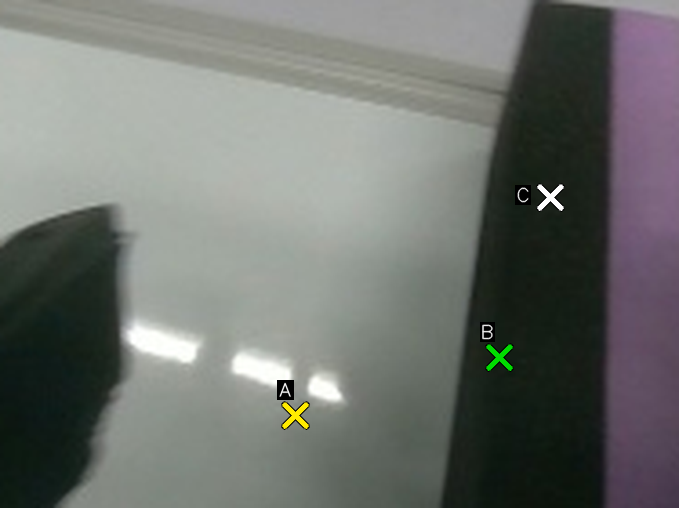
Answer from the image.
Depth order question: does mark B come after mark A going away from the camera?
no

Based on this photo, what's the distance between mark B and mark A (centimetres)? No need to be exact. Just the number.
5

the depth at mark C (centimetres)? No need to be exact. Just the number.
12

